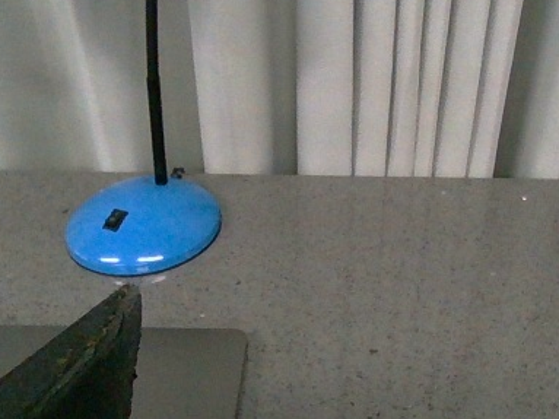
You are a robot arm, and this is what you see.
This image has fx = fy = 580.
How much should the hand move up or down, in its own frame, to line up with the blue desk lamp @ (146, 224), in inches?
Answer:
down 8.9
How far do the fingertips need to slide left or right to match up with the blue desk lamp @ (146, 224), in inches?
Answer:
left 6.6
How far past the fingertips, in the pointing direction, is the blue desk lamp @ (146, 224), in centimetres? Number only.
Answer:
34.4
